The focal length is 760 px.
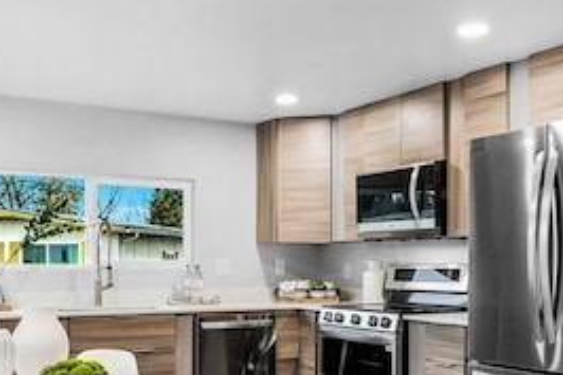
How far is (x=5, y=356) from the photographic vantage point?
229 cm

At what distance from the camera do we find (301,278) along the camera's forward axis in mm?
6259

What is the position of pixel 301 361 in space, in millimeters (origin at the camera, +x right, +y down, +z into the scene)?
(143, 1261, 5398)

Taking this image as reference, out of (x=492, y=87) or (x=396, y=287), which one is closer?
(x=492, y=87)

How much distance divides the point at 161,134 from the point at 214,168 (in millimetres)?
498

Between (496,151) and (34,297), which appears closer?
(496,151)

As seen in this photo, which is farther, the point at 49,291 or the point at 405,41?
the point at 49,291

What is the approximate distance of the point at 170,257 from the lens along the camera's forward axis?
18.8 feet

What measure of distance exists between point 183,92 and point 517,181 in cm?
232

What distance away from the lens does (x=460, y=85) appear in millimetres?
4763

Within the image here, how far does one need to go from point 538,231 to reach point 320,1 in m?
1.41

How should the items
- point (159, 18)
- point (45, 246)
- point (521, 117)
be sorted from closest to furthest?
point (159, 18)
point (521, 117)
point (45, 246)

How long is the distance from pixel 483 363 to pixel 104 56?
256 cm

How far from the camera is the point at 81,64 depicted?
4372 mm

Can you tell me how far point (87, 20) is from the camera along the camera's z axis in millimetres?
3639

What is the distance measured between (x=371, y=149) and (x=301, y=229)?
0.85 meters

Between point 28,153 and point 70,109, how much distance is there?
17.9 inches

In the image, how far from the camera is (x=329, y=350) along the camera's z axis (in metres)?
5.04

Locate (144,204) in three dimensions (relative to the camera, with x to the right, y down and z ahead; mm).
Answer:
(-1032, 134, 5682)

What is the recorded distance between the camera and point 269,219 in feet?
19.5

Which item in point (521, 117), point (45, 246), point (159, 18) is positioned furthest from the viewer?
point (45, 246)

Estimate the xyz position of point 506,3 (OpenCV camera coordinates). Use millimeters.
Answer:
(978, -789, 3514)

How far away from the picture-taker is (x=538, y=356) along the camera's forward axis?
343cm
